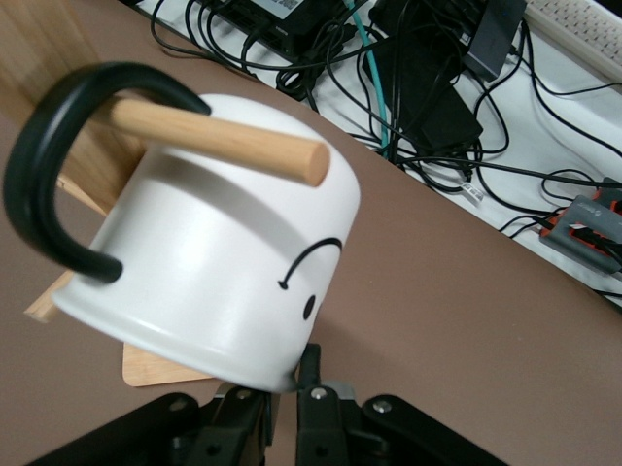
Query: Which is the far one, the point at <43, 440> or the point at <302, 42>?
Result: It would be the point at <302, 42>.
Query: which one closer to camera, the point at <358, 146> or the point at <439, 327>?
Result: The point at <439, 327>, it seems.
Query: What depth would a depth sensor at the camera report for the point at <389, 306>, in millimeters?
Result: The camera is 418 millimeters from the point at <389, 306>.
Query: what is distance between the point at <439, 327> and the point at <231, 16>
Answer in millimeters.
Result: Just about 506 millimeters.
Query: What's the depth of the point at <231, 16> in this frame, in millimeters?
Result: The camera is 538 millimeters from the point at <231, 16>.
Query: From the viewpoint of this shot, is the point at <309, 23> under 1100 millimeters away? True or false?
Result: true
